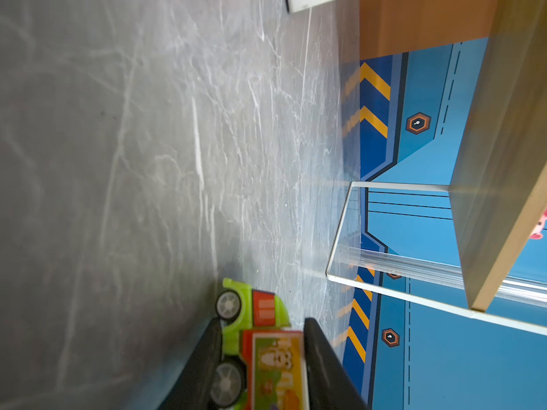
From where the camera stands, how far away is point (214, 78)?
9.3 centimetres

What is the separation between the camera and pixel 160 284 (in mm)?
80

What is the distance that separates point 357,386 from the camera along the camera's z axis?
23.77 inches

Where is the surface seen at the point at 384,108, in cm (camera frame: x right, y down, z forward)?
(23.7, -19.5, 50.2)

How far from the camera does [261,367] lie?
0.081 m

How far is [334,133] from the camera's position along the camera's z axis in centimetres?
29.3

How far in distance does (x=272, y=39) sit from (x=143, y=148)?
106mm

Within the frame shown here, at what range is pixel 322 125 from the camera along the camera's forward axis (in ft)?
0.797

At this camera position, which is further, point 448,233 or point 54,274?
point 448,233

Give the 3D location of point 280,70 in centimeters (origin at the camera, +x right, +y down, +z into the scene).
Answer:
(0.4, -8.0, 14.4)

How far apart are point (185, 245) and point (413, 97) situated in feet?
1.766

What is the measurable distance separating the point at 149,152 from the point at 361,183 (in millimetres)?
433

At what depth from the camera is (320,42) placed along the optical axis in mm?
212

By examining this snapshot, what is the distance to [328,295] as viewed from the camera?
34.6 cm

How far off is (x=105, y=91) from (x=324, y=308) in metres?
0.343

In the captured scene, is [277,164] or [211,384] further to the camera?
[277,164]

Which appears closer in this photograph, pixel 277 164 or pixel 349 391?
pixel 349 391

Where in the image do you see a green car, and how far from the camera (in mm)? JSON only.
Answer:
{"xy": [249, 319], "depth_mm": 91}
